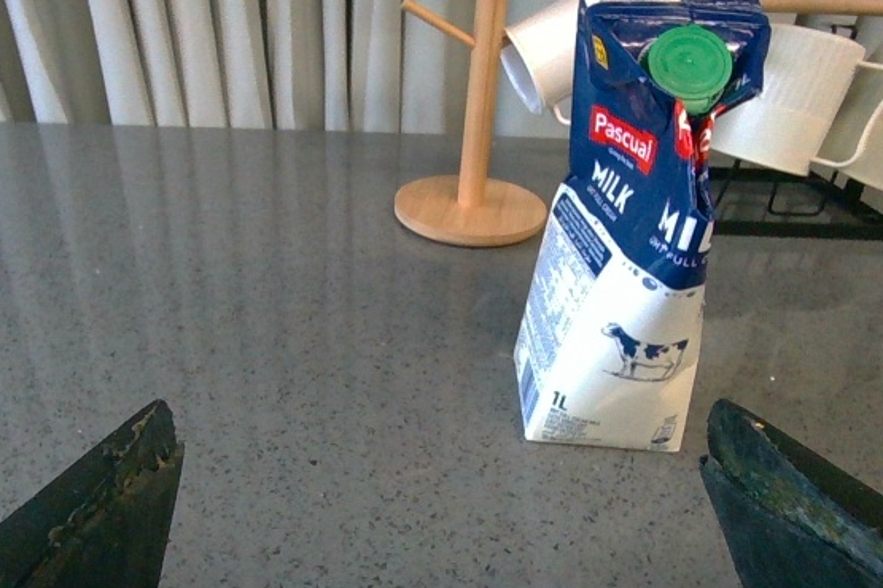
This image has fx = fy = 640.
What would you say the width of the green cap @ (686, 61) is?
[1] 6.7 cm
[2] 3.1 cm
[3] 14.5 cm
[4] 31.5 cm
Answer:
[2] 3.1 cm
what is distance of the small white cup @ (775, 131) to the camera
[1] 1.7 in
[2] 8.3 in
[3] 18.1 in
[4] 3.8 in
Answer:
[3] 18.1 in
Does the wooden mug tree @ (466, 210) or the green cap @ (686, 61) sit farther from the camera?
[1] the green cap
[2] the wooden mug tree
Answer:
[2] the wooden mug tree
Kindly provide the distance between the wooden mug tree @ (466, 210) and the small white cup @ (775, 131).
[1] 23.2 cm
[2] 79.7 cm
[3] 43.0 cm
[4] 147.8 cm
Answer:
[1] 23.2 cm
